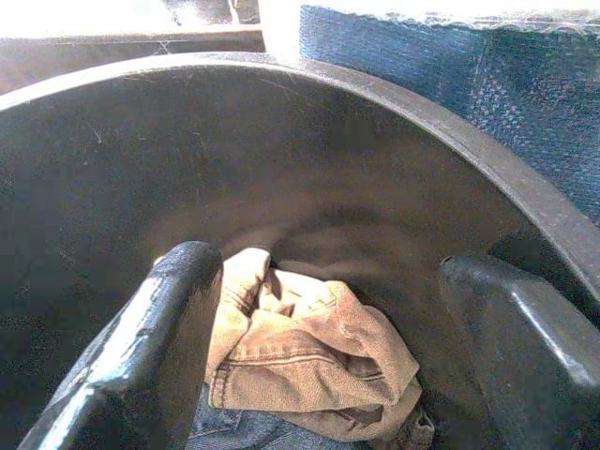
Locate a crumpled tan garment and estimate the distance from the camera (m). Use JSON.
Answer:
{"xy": [309, 356], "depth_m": 0.200}

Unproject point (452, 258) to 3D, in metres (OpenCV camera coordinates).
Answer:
(0.041, 0.009, 0.105)

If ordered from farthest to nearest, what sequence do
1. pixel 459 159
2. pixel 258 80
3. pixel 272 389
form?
pixel 272 389 > pixel 258 80 > pixel 459 159

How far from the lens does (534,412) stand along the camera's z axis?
0.065 m

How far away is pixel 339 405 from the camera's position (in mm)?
195

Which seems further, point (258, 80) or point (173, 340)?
point (258, 80)

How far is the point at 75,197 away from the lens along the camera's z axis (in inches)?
7.38

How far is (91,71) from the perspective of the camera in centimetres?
15.2

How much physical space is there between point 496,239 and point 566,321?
39 mm

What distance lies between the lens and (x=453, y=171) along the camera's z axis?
107mm

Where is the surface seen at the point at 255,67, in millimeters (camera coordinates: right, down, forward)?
(-17, -55, 135)

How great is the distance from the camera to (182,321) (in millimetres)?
67

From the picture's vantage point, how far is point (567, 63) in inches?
5.60

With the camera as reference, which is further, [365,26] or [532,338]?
[365,26]

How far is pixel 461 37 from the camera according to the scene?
0.149m

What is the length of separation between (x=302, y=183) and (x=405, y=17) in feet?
0.265

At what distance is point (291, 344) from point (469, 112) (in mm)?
146
